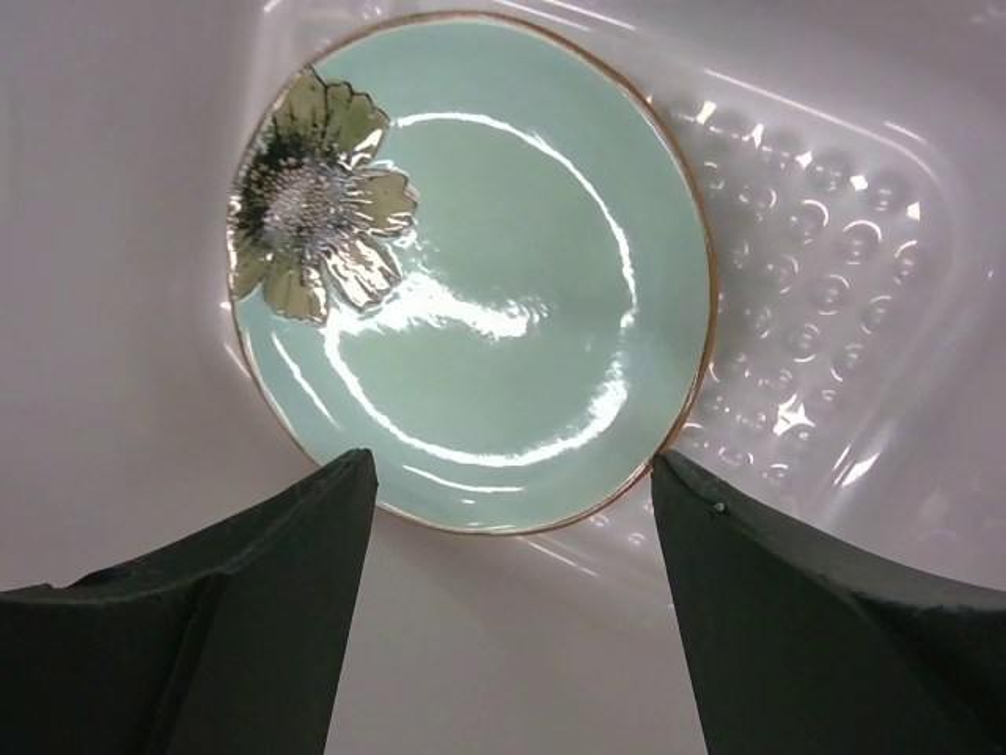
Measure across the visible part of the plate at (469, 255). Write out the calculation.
Actual span ≈ 19.5 cm
Edges: (260, 125), (684, 415)
Span in the image = √((684 - 260)² + (415 - 125)²) = 514 px
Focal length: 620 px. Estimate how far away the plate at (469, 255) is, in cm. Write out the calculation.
Distance from the camera = focal length × actual span / span in the image = 620 × 19.5 / 514 = 23.5 cm
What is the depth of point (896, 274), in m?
0.202
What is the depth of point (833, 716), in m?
0.067
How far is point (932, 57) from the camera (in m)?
0.178
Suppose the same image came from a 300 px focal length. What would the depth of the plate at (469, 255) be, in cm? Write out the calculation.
Distance from the camera = focal length × actual span / span in the image = 300 × 19.5 / 514 = 11.4 cm
